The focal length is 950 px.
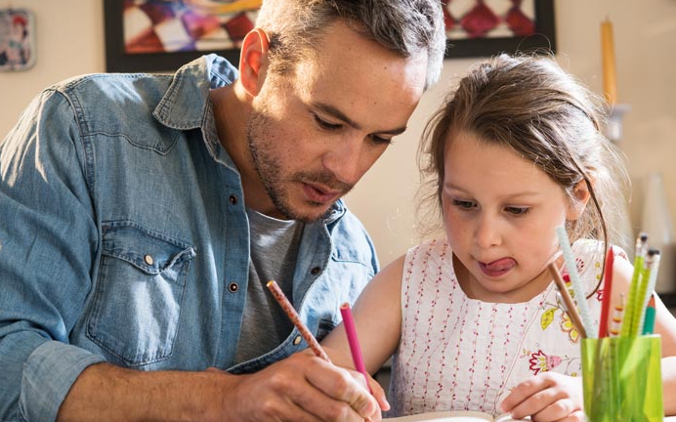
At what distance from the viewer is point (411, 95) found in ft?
4.57

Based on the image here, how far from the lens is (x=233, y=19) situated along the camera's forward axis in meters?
2.98

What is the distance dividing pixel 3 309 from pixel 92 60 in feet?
6.55

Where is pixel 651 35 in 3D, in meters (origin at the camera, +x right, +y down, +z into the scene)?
(0.96, -0.54, 2.91)

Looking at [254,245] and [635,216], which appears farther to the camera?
[635,216]

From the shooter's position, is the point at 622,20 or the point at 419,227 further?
the point at 622,20

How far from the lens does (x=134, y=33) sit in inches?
118

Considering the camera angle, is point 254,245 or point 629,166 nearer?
point 254,245

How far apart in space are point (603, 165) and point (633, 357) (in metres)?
0.66

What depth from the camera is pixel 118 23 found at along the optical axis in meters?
3.01

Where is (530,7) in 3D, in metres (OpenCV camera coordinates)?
(0.59, -0.62, 2.90)

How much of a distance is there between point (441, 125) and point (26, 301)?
0.67 metres

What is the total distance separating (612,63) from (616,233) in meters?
0.65

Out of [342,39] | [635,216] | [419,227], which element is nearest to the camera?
[342,39]

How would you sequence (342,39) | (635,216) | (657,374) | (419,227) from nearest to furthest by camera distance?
1. (657,374)
2. (342,39)
3. (419,227)
4. (635,216)

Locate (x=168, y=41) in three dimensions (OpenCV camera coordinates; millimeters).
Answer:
(-534, -534, 2991)

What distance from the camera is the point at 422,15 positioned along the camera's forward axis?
4.68 feet

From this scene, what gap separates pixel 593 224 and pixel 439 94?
144 centimetres

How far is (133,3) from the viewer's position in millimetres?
3006

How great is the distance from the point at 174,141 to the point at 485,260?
0.51m

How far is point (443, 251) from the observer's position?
5.10ft

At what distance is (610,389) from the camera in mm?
894

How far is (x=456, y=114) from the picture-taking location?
4.71 feet
